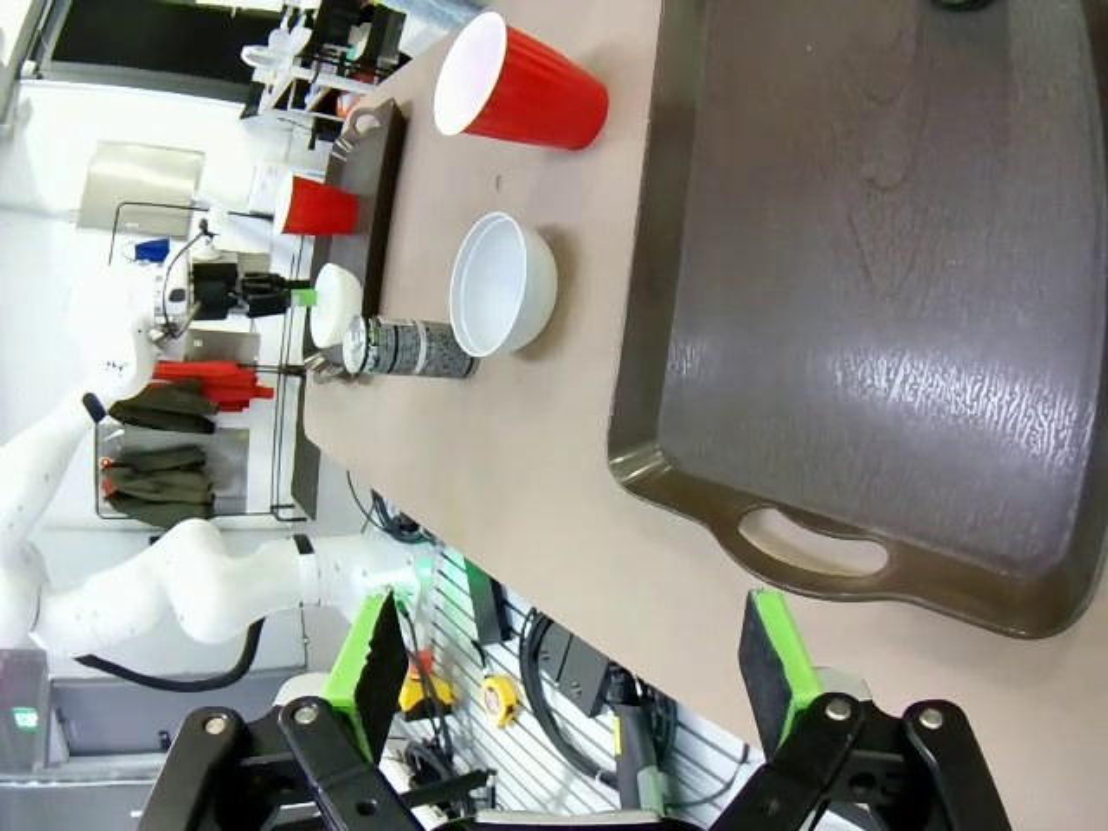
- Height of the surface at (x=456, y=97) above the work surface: 100 mm.
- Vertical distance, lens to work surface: 291 mm.
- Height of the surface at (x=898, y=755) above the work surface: 192 mm.
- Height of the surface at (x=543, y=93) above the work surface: 65 mm.
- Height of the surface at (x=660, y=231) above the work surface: 16 mm.
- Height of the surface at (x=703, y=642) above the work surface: 0 mm.
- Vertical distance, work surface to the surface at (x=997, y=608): 16 mm.
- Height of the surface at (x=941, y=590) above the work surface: 17 mm.
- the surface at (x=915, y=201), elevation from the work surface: 0 mm.
